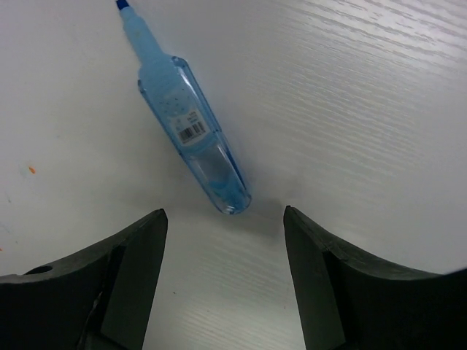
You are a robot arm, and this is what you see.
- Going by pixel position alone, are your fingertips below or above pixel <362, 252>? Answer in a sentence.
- In the 2D image, the fingertips are above pixel <362, 252>.
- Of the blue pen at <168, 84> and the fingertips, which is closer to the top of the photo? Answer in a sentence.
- The blue pen at <168, 84> is closer to the top edge than the fingertips.
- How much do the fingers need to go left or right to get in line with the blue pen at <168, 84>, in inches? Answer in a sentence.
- The left-right offset of the blue pen at <168, 84> with respect to the end effector is 1.0 in to the left.
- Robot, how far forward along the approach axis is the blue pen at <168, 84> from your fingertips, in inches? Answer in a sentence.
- The forward offset of the blue pen at <168, 84> from the gripper's fingertips along the tool axis is 1.6 in.
